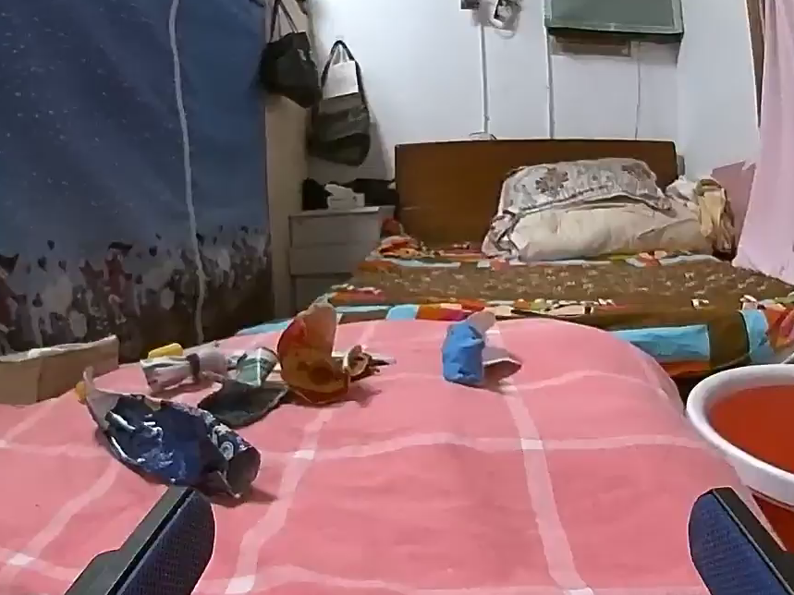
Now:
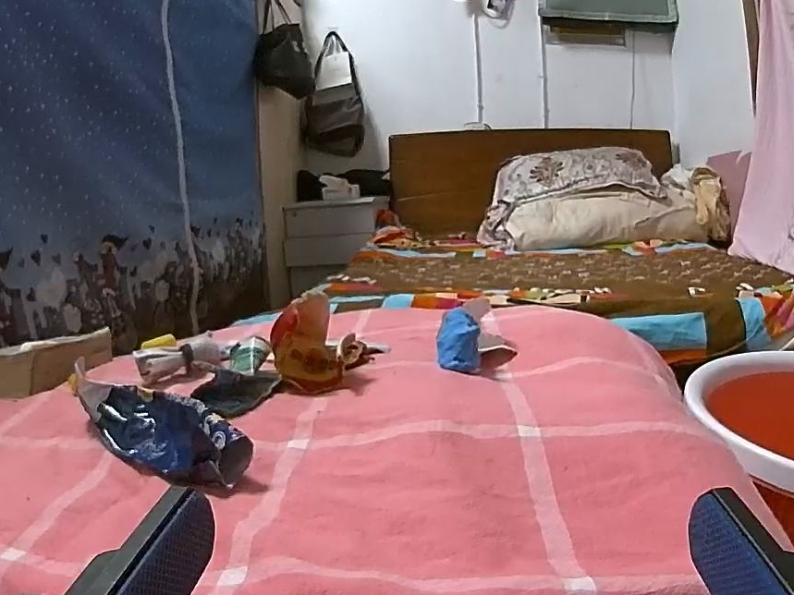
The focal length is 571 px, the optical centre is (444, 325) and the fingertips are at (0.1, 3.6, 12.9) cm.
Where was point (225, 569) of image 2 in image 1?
[233, 577]
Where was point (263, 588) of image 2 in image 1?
out of view
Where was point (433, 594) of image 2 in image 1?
out of view
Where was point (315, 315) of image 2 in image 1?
[322, 327]
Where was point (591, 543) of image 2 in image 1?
[591, 556]
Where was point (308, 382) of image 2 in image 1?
[315, 393]
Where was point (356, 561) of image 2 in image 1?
[362, 571]
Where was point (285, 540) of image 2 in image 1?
[292, 550]
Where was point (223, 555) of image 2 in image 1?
[229, 562]
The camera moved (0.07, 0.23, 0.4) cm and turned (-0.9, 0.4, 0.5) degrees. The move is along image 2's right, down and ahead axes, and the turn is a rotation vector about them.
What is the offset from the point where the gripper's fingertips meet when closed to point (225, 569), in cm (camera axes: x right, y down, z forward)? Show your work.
In image 1: (233, 577)
Lens distortion: too large to triangulate
Depth: about 15.8 cm
Right of the camera: about -6.8 cm
Down from the camera: about 7.7 cm
Offset = (right, down, depth) - fingertips = (-6.8, 7.7, 15.8) - (0.1, 3.6, 12.9) = (-6.9, 4.1, 2.9) cm
If I closed now, would that point be between the fingertips? no
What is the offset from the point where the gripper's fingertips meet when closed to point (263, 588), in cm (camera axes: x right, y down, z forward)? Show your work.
In image 1: out of view, so can't triangulate
Depth: about 14.7 cm
Right of the camera: about -5.2 cm
Down from the camera: about 7.6 cm
Offset = (right, down, depth) - fingertips = (-5.2, 7.6, 14.7) - (0.1, 3.6, 12.9) = (-5.3, 4.0, 1.8) cm
If I closed now, would that point be between the fingertips? no
